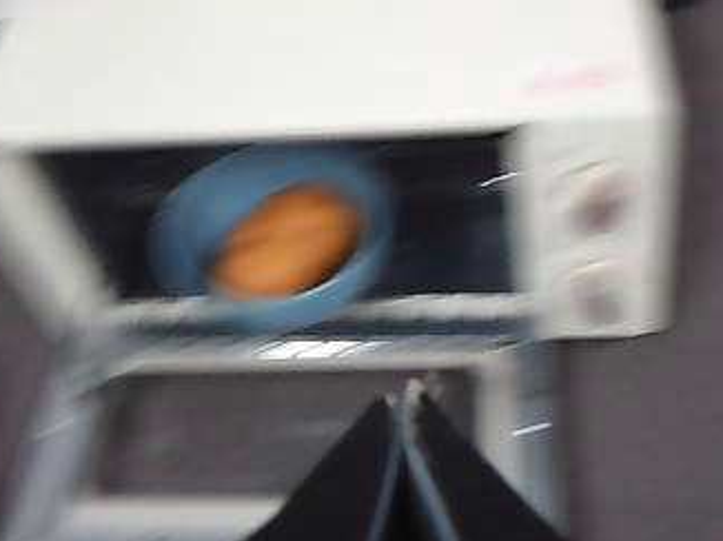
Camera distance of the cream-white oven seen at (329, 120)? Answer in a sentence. I'd estimate 48.7 cm.
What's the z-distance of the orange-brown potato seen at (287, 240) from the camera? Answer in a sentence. The camera is 53.2 cm from the orange-brown potato seen at (287, 240).
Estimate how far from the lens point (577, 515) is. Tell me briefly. Estimated at 56.0 cm.
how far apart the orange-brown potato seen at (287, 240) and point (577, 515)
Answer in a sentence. That's roughly 22.3 cm.
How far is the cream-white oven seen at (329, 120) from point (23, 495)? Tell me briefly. Around 29.7 cm.
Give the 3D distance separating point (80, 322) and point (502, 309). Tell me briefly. 25.5 cm
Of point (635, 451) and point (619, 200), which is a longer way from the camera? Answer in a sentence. Point (635, 451) is further away.
